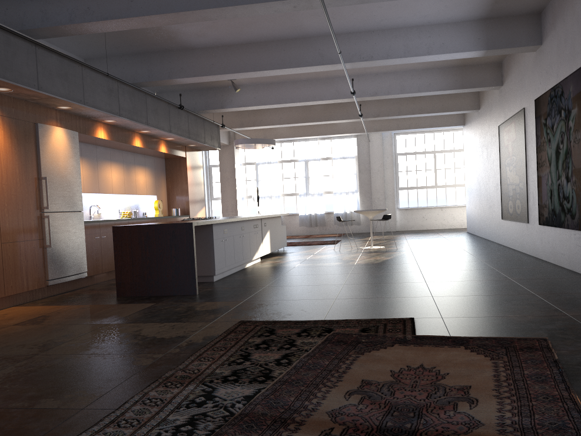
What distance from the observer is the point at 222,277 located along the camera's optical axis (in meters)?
8.57

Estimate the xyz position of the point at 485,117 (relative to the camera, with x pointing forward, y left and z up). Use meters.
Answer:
(13.17, -4.97, 2.56)

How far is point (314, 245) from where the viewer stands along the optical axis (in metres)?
14.5

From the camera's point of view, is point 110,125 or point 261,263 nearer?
point 110,125

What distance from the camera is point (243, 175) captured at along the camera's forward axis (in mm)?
21083

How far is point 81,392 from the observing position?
3.28m

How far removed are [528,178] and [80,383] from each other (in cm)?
837

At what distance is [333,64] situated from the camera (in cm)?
883

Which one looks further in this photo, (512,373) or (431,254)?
(431,254)

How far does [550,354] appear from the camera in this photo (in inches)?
133

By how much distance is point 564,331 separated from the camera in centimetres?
401

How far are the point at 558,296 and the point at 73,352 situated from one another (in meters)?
4.74

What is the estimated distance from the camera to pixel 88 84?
786 centimetres

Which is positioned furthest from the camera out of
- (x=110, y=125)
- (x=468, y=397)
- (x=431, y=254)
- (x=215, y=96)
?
(x=215, y=96)

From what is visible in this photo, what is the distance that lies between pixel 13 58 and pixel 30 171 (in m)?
1.57

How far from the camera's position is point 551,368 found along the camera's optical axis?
3.07m

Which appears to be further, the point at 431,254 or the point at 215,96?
the point at 215,96

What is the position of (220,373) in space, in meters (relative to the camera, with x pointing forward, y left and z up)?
(3.44, 0.46, -1.02)

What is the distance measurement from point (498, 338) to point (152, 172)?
9.71 metres

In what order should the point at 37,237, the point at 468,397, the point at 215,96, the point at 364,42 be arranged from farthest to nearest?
the point at 215,96
the point at 364,42
the point at 37,237
the point at 468,397

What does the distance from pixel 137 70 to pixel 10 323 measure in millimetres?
5346

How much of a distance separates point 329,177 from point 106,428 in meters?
18.2

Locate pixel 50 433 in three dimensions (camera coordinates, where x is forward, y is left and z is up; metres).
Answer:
(2.67, 1.21, -1.09)
